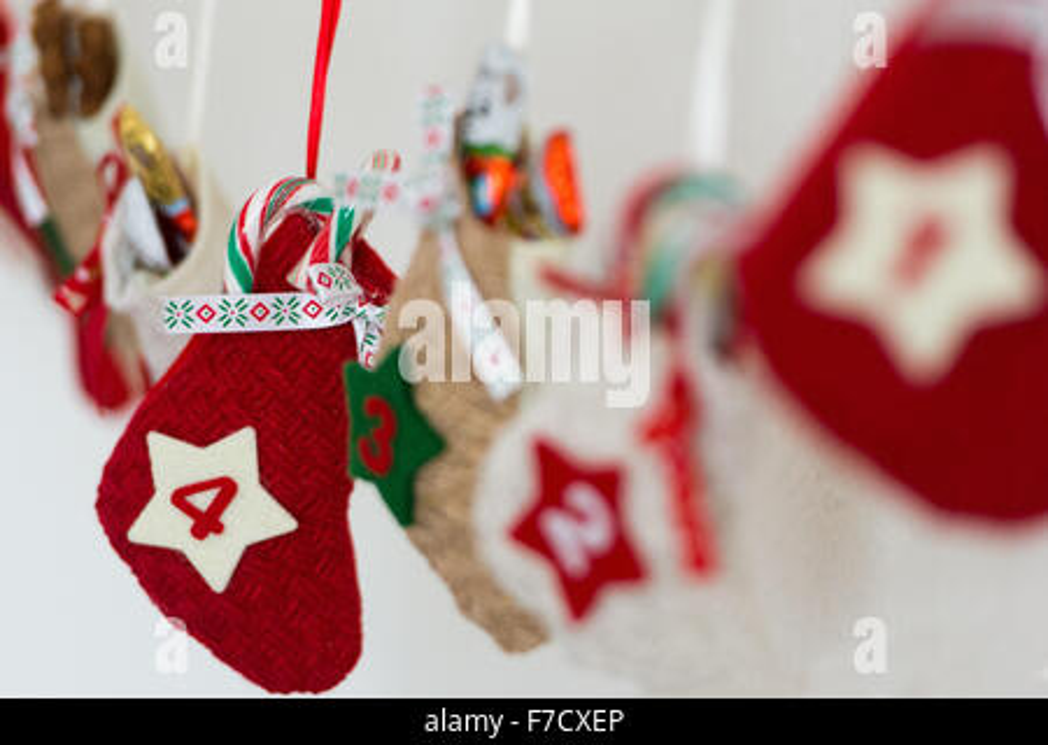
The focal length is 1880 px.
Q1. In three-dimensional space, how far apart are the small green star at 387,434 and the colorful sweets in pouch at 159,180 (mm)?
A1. 171 millimetres

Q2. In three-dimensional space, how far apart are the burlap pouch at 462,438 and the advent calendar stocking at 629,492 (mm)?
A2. 88 millimetres

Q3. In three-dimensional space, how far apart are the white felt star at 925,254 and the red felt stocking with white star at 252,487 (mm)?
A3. 290 millimetres

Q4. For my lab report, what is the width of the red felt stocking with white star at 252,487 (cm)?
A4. 8.2 centimetres

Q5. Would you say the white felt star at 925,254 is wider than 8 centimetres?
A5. nope

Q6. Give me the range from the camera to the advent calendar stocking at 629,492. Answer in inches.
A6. 18.2 inches

